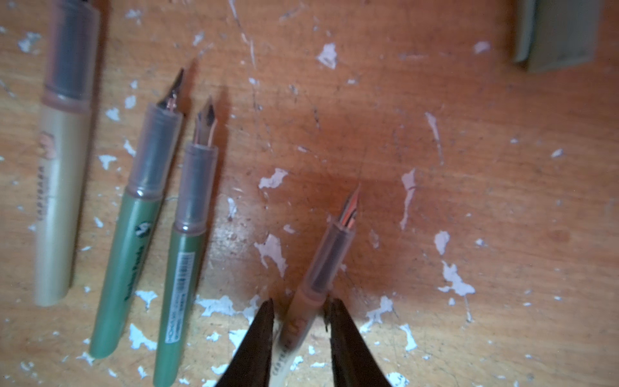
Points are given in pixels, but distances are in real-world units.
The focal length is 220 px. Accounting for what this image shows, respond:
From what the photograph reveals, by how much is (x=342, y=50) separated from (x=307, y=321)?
99 mm

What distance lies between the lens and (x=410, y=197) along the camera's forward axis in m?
0.085

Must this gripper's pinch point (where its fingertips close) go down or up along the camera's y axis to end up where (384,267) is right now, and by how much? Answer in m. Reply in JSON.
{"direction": "up", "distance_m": 0.018}

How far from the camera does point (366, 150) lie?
0.265 ft

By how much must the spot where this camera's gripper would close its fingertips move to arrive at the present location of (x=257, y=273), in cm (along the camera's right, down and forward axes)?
(-1.9, -1.5, 0.0)

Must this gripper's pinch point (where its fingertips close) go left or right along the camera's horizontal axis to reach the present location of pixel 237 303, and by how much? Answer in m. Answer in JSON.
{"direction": "left", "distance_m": 0.029}

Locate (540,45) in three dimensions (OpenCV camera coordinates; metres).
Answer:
(0.072, -0.040, 0.066)

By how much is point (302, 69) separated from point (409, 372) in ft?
0.452

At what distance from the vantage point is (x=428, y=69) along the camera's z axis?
7.4 centimetres

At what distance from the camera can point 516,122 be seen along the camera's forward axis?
3.04 inches

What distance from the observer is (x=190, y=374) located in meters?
0.110

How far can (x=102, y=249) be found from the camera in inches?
3.69

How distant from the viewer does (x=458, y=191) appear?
3.30 inches

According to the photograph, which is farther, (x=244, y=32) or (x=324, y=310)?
(x=324, y=310)

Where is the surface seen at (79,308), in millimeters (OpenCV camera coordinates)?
(-105, 53, 102)

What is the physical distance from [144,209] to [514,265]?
0.149 metres

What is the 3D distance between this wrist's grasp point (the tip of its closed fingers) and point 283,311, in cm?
1.0

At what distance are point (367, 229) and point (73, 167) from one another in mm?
113

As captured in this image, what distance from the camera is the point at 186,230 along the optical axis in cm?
8.0

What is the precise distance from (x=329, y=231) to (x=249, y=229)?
0.033m

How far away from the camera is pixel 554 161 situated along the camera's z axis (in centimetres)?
8.0

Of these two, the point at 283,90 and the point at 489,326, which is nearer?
the point at 283,90

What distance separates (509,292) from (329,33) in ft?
0.406

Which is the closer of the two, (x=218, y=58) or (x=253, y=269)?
(x=218, y=58)

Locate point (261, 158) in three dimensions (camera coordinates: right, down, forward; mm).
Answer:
(-16, -10, 82)
